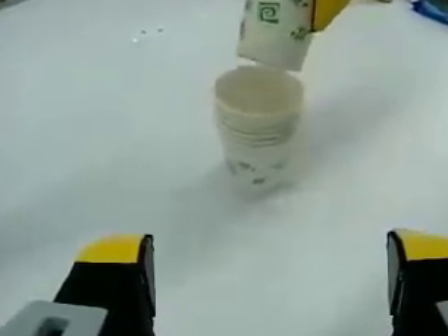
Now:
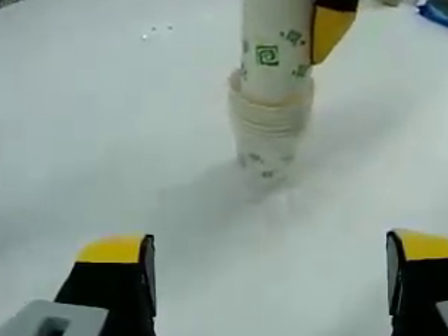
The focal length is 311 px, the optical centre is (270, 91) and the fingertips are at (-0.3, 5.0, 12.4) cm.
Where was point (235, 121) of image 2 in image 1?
[223, 131]
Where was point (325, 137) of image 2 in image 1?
[318, 136]
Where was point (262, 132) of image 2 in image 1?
[250, 141]
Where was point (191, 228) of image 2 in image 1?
[189, 229]
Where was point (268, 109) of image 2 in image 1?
[255, 116]
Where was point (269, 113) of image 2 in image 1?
[256, 121]
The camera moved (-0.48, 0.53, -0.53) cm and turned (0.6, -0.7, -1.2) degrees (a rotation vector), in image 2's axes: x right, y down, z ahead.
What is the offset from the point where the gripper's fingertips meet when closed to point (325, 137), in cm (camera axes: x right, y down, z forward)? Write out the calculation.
Match in image 1: (318, 136)
Lens distortion: small
Without the rotation = (318, 136) rotated by (-0.6, 0.7, 1.2) degrees = (321, 140)
Parallax in x = 321 - 325 = -4 px, too small to triangulate
Estimated depth ~ 37.8 cm
Right of the camera = (x - centre x) * depth / focal length = (325 - 270) * 37.8 / 311 = 6.7 cm
Down from the camera = (y - centre y) * depth / focal length = (137 - 91) * 37.8 / 311 = 5.6 cm
From the fingertips = (right, down, depth) - fingertips = (6.7, 5.6, 37.8) - (-0.3, 5.0, 12.4) = (7.0, 0.6, 25.4) cm
Between the fingers? no
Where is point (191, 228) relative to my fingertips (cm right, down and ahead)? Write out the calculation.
Match in image 1: (189, 229)
Lens distortion: too large to triangulate
Estimated depth ~ 26.4 cm
Right of the camera ~ -7.4 cm
Down from the camera ~ 12.8 cm
From the fingertips = (right, down, depth) - fingertips = (-7.4, 12.8, 26.4) - (-0.3, 5.0, 12.4) = (-7.1, 7.8, 14.0) cm
Between the fingers? no
